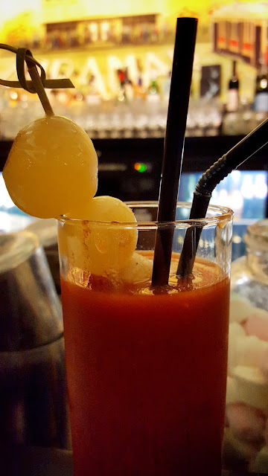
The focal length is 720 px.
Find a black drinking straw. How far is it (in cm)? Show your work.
Pixel: (174, 145)
Opposite edges: (158, 283), (187, 18)
Apparent size = sqrt((187 - 158)^2 + (283 - 18)^2) = 267 px
Real size ≈ 9.7 cm
Depth = focal length * real size / apparent size = 720 * 9.7 / 267 = 26.2 cm
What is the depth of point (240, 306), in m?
0.373
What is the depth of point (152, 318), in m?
0.270
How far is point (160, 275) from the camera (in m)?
0.272
